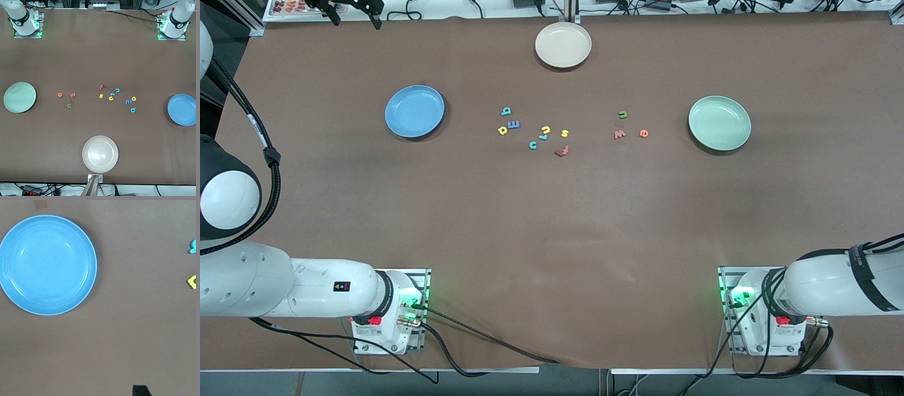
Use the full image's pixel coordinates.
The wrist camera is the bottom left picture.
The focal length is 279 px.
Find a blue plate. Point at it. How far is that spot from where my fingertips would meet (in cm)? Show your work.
Where the fingertips would meet: at (51, 391), depth ≈ 16.4 cm
Blue plate: at (45, 264), depth ≈ 56.5 cm
Ahead = object depth - fingertip depth = 56.5 - 16.4 = 40.1 cm
Right of the fingertips ≈ -3.7 cm
Down from the fingertips ≈ -10.7 cm
Straight-line distance = √(ahead² + right² + down²) = √(40.1² + (-3.7)² + (-10.7)²) = 41.7 cm
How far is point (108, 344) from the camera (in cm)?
59.2
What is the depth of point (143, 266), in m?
0.565
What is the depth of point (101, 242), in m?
0.560
